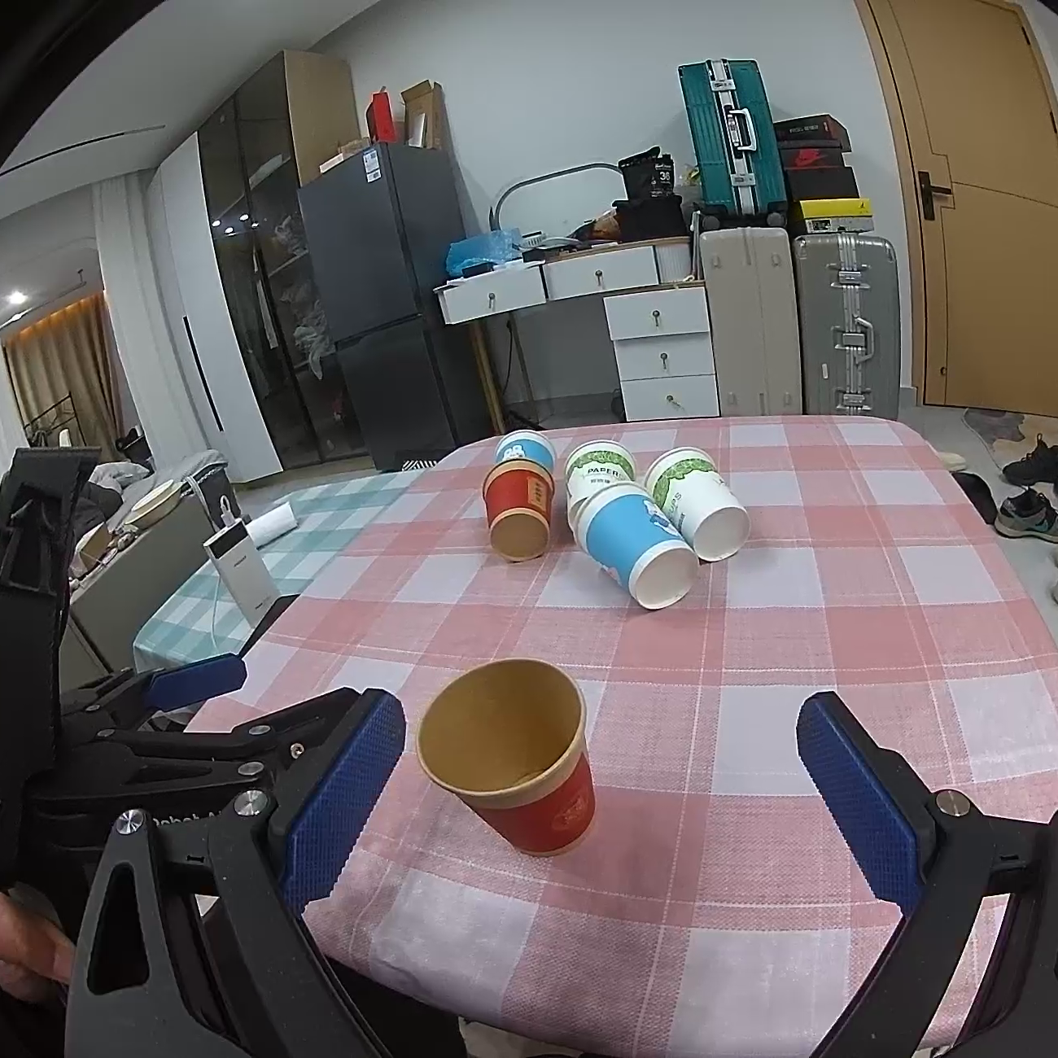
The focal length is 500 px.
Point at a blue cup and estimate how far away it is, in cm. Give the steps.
Location: (526, 442)
Edges: (498, 443), (554, 454)
Span in pixels = √((554 - 498)² + (454 - 443)²) = 57 px
True span ≈ 6.5 cm
Depth = focal length · true span / span in pixels = 500 · 6.5 / 57 = 57.0 cm
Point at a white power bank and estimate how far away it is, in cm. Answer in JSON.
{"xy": [232, 548], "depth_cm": 56.7}
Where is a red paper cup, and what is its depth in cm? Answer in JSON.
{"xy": [517, 490], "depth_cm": 45.2}
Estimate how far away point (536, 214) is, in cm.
175.9
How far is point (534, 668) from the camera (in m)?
0.22
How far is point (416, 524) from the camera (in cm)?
57.0
